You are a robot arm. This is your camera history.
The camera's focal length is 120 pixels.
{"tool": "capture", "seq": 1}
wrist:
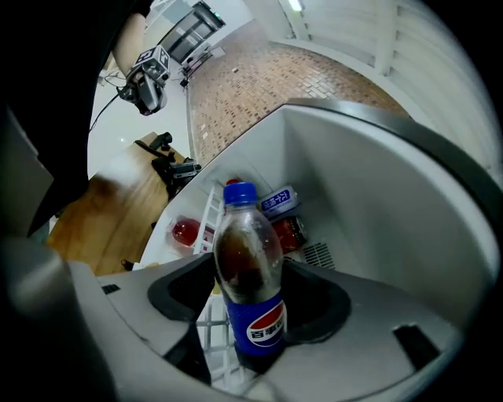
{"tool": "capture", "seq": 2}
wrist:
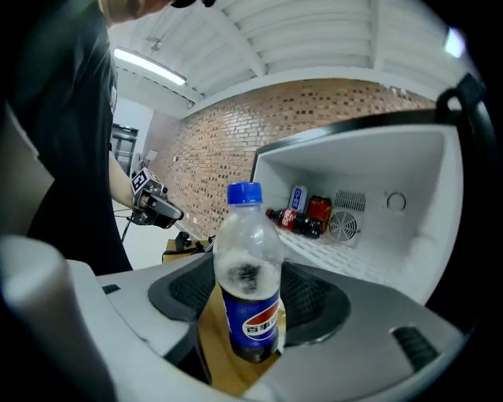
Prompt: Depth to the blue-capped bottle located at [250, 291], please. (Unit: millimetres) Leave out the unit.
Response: 76

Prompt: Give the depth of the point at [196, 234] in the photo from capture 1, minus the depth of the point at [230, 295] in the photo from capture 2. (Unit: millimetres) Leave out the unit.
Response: 230

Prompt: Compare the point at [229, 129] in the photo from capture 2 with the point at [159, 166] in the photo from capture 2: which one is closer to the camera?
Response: point at [229, 129] in the photo from capture 2

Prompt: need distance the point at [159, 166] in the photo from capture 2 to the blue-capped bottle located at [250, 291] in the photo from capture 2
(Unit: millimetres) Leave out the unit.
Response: 3790

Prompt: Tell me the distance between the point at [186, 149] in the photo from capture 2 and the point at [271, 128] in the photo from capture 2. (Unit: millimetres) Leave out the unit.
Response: 1696

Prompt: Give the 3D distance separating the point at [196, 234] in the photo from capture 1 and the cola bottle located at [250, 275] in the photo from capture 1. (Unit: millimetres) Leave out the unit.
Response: 287

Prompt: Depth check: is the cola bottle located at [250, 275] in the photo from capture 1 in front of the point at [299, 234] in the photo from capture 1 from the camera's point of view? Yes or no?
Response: Yes.

